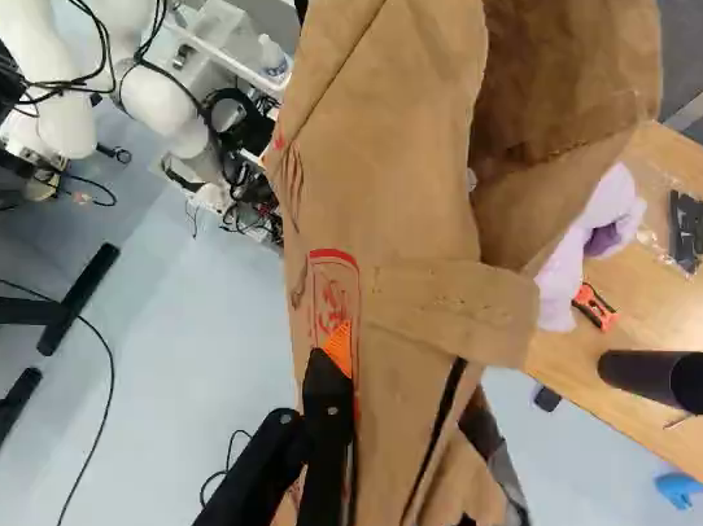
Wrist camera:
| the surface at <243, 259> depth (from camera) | 139 centimetres |
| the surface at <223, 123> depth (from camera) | 104 centimetres |
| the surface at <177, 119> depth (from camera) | 69 centimetres |
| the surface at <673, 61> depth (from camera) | 58 centimetres |
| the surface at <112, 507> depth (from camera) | 120 centimetres |
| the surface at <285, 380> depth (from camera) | 125 centimetres |
